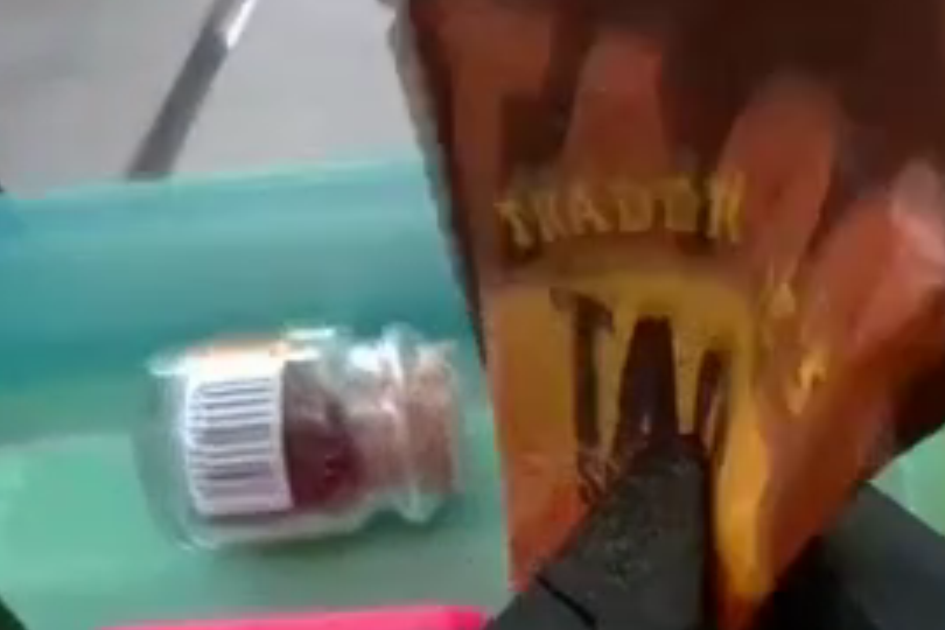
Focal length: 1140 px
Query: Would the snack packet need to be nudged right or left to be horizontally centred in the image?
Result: left
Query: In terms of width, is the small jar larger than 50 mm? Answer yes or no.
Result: No.
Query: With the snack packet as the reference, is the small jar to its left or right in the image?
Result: left
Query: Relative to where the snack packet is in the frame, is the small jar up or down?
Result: down
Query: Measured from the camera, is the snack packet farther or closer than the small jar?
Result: closer
